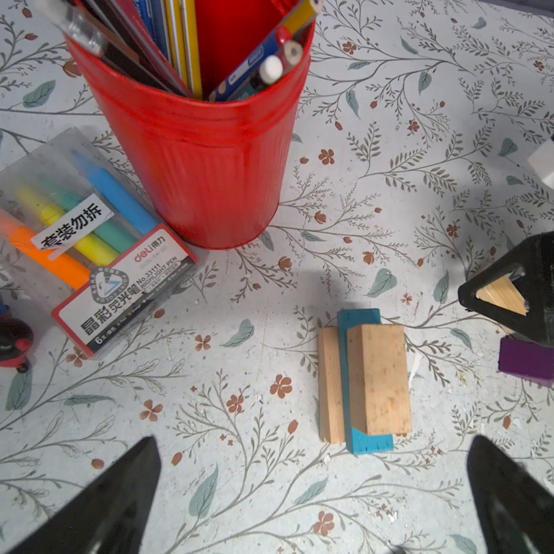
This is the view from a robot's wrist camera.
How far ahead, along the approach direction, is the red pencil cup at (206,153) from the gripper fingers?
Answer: I'd say 88 millimeters.
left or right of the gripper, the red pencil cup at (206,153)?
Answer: I'd say left.
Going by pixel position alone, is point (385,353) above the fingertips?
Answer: Yes.
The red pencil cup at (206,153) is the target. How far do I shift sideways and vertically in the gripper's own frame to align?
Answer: It's 46 millimeters left and 72 millimeters up in the gripper's frame.
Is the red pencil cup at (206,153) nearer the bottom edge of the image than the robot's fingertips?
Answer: No.
